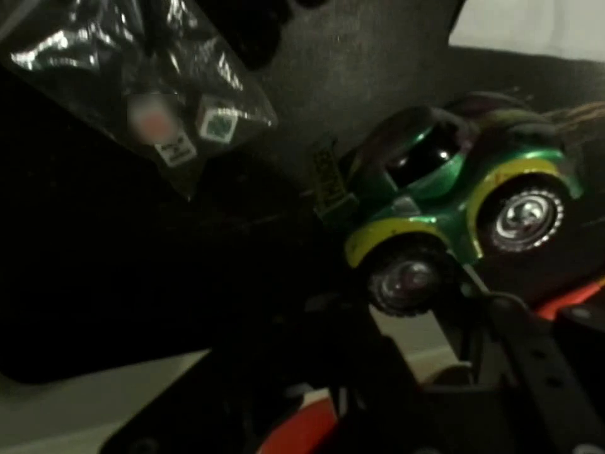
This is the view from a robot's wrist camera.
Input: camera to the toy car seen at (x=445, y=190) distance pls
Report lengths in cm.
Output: Roughly 13.5cm.
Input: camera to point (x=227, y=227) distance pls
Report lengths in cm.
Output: Roughly 29.6cm.
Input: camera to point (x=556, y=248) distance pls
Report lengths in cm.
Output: Roughly 43.3cm.
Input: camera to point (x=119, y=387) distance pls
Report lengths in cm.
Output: Roughly 26.1cm.
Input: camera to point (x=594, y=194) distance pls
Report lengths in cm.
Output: Roughly 39.0cm.
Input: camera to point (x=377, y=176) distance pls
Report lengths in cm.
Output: Roughly 13.7cm.
